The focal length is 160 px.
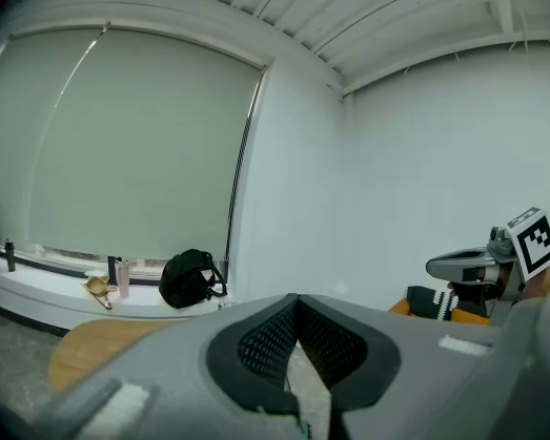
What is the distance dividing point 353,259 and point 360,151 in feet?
3.703

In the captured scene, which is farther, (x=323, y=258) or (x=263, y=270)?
(x=323, y=258)

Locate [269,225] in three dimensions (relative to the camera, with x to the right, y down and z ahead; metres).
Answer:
(-0.041, 0.041, 1.235)

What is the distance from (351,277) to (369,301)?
0.289m

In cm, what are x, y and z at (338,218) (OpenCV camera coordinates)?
(68.0, -1.1, 163.0)

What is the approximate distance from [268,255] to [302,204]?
0.532 m

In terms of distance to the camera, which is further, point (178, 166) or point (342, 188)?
point (342, 188)

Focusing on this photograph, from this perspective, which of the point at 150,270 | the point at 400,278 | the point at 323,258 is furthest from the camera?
the point at 323,258

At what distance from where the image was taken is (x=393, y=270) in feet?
3.527

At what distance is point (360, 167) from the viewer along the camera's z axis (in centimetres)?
143.5

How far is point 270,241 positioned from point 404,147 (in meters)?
1.432

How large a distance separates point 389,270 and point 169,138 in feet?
6.708

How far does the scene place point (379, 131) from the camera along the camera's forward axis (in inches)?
49.98

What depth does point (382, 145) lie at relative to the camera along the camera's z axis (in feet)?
4.074

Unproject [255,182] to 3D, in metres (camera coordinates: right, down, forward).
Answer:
(-0.149, -0.279, 1.158)

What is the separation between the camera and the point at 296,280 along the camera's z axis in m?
1.388

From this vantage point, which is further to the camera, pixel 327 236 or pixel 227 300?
pixel 327 236

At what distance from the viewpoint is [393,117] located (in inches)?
44.55

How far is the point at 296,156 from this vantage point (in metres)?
1.321

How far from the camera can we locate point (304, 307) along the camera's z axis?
9.5cm

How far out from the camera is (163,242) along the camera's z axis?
3.521 feet

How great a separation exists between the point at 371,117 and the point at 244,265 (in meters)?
1.916

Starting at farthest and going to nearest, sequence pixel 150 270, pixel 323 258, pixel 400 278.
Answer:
pixel 323 258 → pixel 150 270 → pixel 400 278
